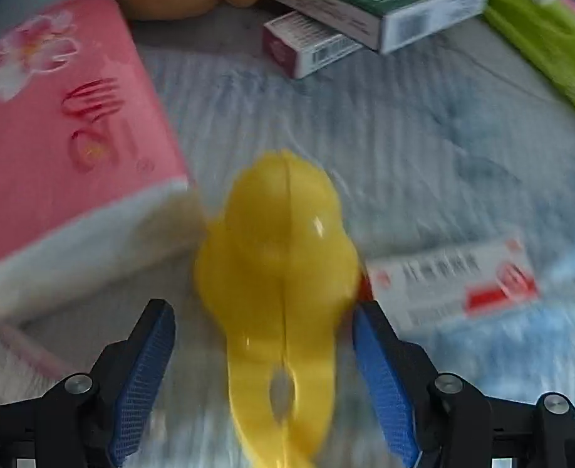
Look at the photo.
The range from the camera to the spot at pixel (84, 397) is 69 millimeters.
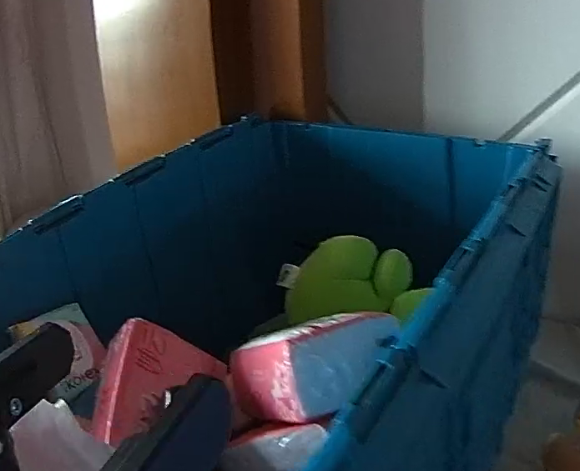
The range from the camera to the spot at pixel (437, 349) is 243 millimeters.
